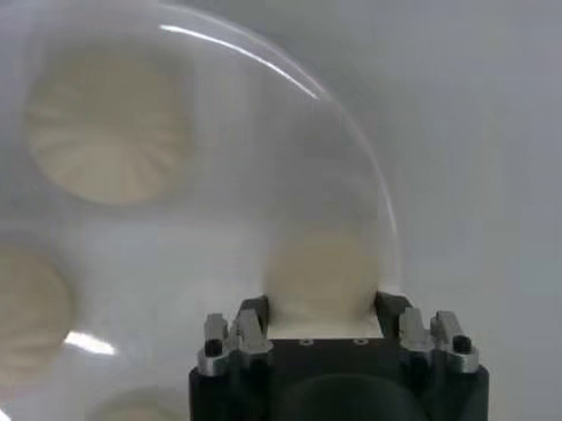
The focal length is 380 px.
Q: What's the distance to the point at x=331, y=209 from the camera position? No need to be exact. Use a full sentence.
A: Relative to the camera, the point at x=331, y=209 sits at a depth of 25 centimeters.
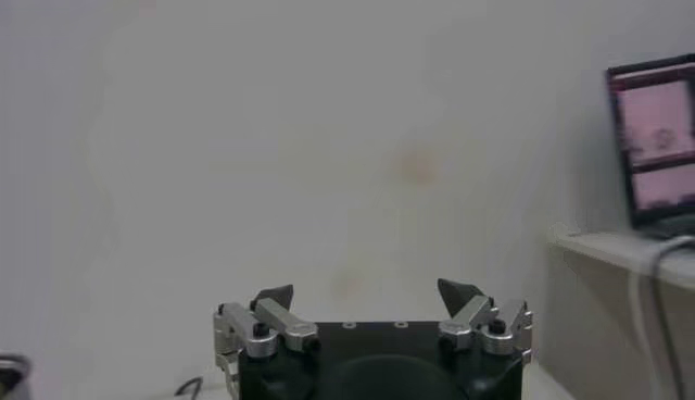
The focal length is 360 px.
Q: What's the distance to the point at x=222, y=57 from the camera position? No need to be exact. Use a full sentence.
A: Relative to the camera, the point at x=222, y=57 sits at a depth of 57 centimeters.
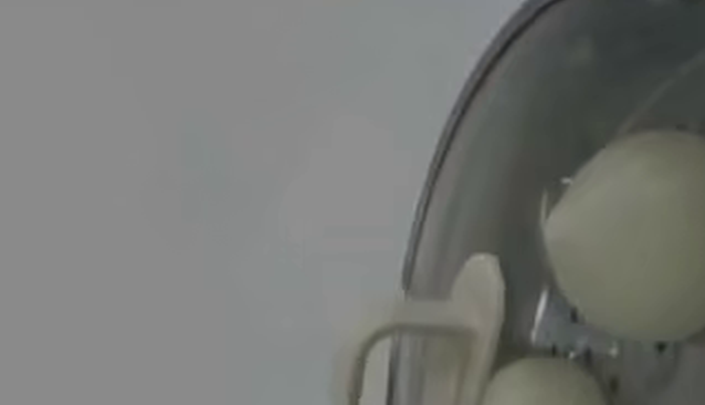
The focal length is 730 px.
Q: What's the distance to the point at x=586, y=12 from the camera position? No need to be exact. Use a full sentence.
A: Relative to the camera, the point at x=586, y=12 sits at a depth of 28 centimeters.
